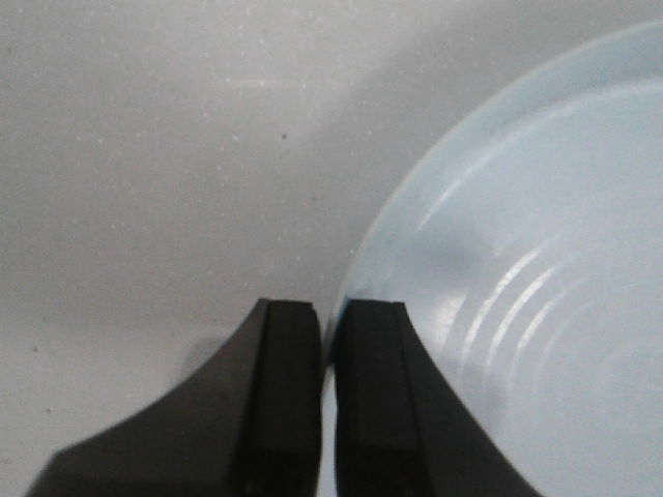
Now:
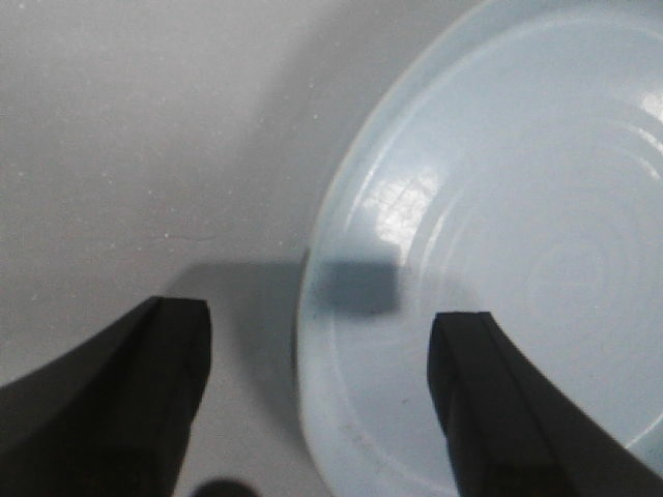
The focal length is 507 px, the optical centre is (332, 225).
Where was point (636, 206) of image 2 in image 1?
out of view
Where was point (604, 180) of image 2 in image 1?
out of view
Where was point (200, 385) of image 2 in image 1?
on the gripper
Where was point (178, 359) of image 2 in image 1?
on the gripper
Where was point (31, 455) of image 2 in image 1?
on the gripper
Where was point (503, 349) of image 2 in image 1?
on the gripper
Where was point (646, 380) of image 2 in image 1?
out of view
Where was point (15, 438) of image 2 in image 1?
on the gripper
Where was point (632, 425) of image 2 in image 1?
out of view
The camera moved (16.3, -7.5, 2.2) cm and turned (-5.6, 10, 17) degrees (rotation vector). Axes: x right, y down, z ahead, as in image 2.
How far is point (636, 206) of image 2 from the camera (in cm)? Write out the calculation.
In image 1: out of view, so can't triangulate
Estimated depth ≈ 16.6 cm
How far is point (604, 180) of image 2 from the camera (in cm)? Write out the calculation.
In image 1: out of view, so can't triangulate
Estimated depth ≈ 16.0 cm
